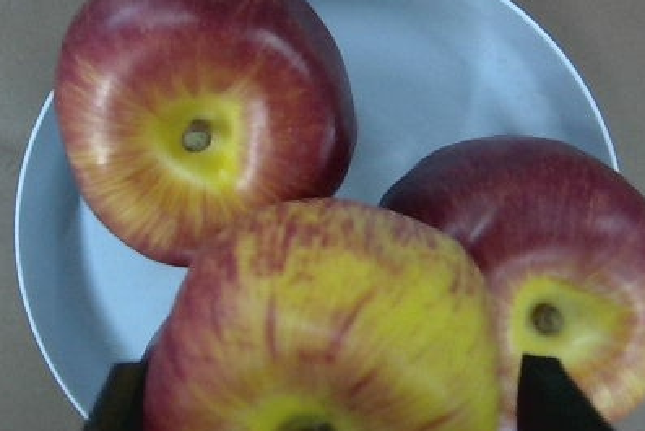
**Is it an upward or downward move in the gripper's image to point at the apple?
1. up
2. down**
1. up

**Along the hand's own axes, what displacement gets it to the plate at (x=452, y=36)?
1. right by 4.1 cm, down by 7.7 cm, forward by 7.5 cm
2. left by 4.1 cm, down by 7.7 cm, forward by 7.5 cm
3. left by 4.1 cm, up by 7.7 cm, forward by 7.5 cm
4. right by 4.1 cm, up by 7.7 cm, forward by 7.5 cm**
4. right by 4.1 cm, up by 7.7 cm, forward by 7.5 cm

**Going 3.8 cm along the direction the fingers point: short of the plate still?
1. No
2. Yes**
2. Yes

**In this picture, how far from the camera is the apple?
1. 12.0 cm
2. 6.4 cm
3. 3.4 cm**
1. 12.0 cm

